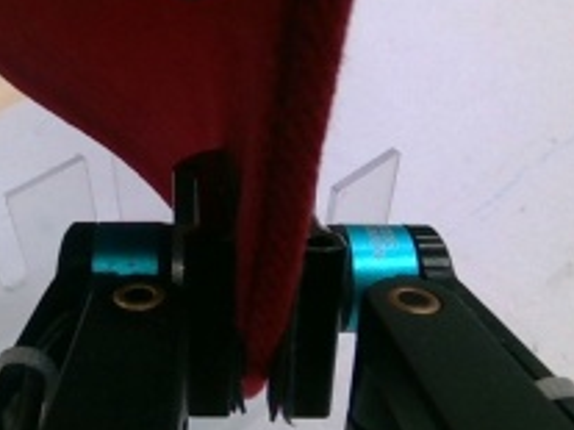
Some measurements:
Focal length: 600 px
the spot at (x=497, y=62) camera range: 34.5 cm
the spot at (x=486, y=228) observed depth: 26.4 cm
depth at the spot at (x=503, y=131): 30.6 cm
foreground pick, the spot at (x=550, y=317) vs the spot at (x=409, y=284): the spot at (x=409, y=284)
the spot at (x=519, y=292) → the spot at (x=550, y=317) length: 1.3 cm
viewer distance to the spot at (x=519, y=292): 24.3 cm
